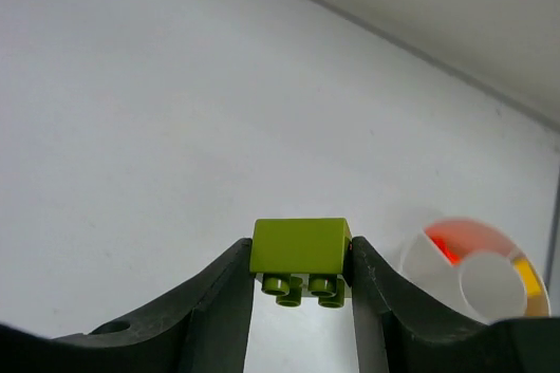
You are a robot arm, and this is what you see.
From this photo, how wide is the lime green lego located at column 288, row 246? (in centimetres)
1.8 centimetres
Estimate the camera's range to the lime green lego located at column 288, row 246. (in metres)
0.134 metres
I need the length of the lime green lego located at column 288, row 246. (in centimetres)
3.1 centimetres
